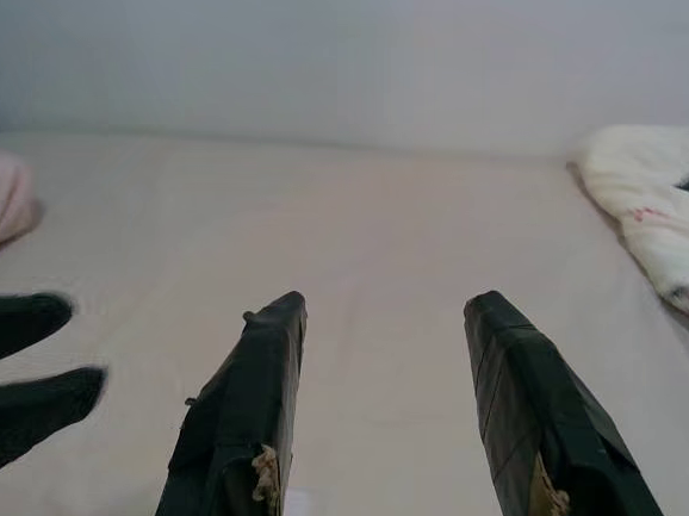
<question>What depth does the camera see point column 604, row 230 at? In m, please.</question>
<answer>Around 0.719 m.</answer>
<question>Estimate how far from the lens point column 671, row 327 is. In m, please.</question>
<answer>Roughly 0.559 m.</answer>
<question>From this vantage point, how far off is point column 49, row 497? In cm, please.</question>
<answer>I'd say 41.1 cm.</answer>
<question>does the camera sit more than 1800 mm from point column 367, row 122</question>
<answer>No</answer>
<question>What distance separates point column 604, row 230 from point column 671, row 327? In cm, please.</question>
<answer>Straight line: 20.0 cm.</answer>
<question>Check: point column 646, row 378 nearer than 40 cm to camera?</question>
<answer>No</answer>
